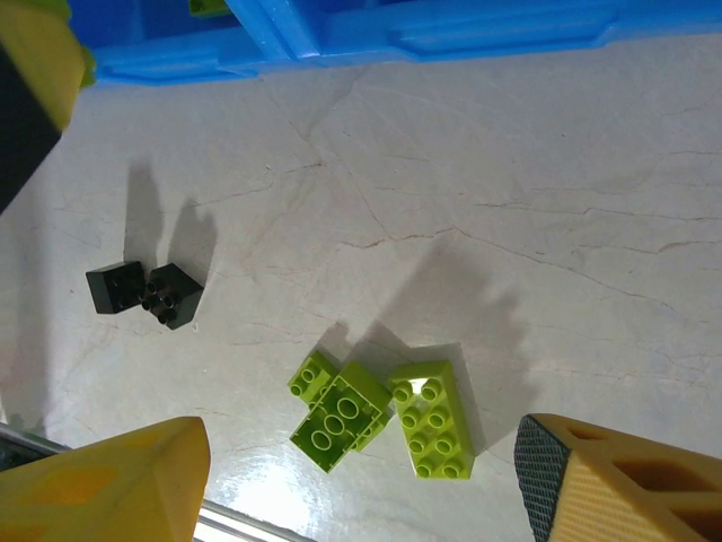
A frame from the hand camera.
**Can you confirm whether the blue tray at (147,42) is to the right of the gripper?
A) Yes
B) No**
B

**To get to the blue tray at (147,42), must the lime brick at (426,400) move right or left in the picture?
A) left
B) right**
A

**Assuming the blue tray at (147,42) stays put, should the lime brick at (426,400) be carried down or up in the picture to reach it?
A) down
B) up**
B

